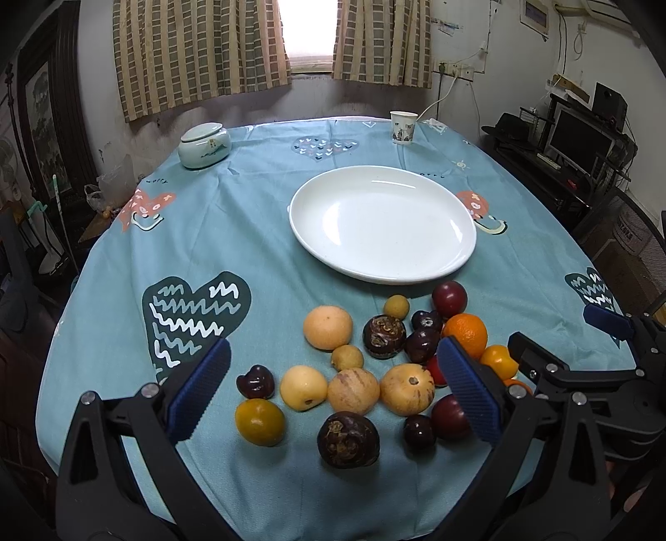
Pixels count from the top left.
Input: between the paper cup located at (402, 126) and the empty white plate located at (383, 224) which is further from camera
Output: paper cup
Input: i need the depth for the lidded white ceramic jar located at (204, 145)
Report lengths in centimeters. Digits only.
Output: 48.0
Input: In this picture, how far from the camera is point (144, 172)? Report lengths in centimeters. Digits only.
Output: 112.0
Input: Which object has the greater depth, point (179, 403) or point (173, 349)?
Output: point (173, 349)
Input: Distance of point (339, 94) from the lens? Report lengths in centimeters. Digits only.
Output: 104.2
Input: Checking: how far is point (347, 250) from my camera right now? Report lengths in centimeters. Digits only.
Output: 31.5
